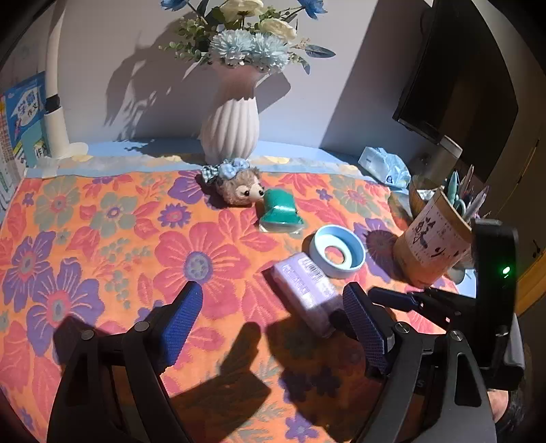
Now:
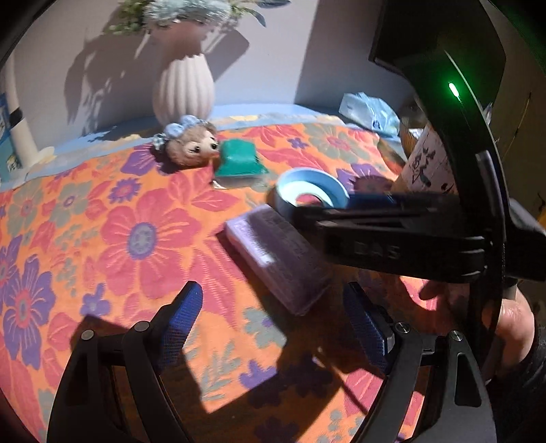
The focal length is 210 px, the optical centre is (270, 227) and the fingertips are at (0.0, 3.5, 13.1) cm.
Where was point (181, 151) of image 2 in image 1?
[233, 193]
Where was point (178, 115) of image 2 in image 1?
[226, 151]
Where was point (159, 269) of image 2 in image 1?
[216, 295]
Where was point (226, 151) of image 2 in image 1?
[272, 199]
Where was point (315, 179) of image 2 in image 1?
[341, 235]
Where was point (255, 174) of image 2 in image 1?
[293, 223]
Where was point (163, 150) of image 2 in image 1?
[212, 184]
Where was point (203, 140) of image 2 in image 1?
[252, 185]
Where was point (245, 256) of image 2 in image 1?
[286, 293]
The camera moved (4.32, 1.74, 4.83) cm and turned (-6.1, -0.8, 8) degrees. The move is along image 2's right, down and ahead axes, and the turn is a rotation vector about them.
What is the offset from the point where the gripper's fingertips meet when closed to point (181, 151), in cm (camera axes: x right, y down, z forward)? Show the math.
In image 1: (233, 193)
Lens distortion: too large to triangulate
Depth ≈ 19.1 cm
Right of the camera ≈ -9.2 cm
Down from the camera ≈ -7.7 cm
Offset = (right, down, depth) - fingertips = (-9.2, -7.7, 19.1) - (0.0, 3.5, 13.1) = (-9.2, -11.2, 6.0) cm
Between the fingers? no
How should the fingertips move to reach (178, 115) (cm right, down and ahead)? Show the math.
In image 1: (226, 151)
Lens distortion: too large to triangulate
Depth ≈ 22.9 cm
Right of the camera ≈ -12.1 cm
Down from the camera ≈ -14.8 cm
Offset = (right, down, depth) - fingertips = (-12.1, -14.8, 22.9) - (0.0, 3.5, 13.1) = (-12.1, -18.3, 9.8) cm
Between the fingers? no
